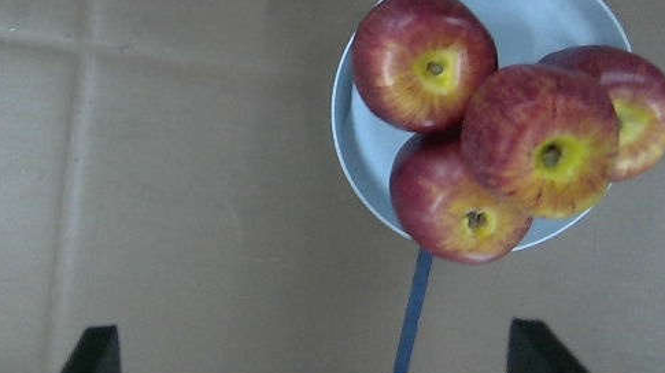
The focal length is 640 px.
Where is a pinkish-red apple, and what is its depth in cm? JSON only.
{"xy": [539, 128], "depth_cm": 27.8}
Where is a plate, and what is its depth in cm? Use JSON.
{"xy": [536, 8], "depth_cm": 38.7}
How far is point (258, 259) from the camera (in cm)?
42.1
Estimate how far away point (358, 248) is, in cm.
41.8
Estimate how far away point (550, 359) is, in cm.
12.5
